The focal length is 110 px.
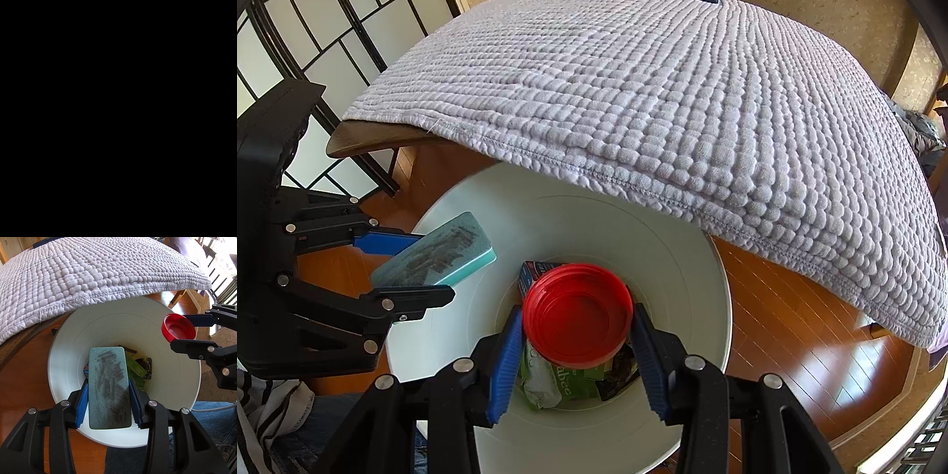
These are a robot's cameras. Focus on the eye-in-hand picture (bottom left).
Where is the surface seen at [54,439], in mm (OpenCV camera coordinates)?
(-32, 44, 39)

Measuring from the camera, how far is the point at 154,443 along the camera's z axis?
0.04 metres

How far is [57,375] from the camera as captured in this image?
142mm

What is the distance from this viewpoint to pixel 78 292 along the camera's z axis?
86mm

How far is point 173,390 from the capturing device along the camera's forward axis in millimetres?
223

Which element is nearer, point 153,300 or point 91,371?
point 91,371

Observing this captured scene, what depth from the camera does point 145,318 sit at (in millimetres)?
245

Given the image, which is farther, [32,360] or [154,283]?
[32,360]

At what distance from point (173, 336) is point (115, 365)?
7.0 centimetres

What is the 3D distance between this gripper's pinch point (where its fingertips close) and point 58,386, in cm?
7.3

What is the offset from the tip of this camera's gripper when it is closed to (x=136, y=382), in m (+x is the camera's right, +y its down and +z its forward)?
(0.063, 0.039, 0.173)

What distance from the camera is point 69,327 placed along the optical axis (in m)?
0.17

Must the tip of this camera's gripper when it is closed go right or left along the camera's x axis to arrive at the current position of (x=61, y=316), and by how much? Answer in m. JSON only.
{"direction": "left", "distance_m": 0.037}

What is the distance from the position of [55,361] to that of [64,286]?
0.10 metres

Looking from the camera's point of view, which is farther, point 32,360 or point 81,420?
point 32,360

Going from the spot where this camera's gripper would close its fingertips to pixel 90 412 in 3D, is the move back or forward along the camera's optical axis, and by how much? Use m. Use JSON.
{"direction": "back", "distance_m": 0.042}

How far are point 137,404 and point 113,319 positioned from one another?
8.09 inches

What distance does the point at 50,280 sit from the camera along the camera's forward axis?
0.09 meters

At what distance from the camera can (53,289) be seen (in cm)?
8.2

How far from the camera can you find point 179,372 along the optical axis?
0.22 m

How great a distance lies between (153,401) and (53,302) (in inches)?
4.60

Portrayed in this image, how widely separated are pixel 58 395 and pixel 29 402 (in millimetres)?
723

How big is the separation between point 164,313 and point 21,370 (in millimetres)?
913

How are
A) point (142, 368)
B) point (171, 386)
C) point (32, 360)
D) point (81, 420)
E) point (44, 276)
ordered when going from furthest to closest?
point (32, 360) > point (142, 368) > point (171, 386) > point (44, 276) > point (81, 420)

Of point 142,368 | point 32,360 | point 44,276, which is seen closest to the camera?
point 44,276

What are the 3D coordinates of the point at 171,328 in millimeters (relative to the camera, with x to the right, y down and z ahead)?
(66, -33, 126)

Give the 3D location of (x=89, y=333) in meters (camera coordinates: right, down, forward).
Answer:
(-0.062, -0.047, 0.231)
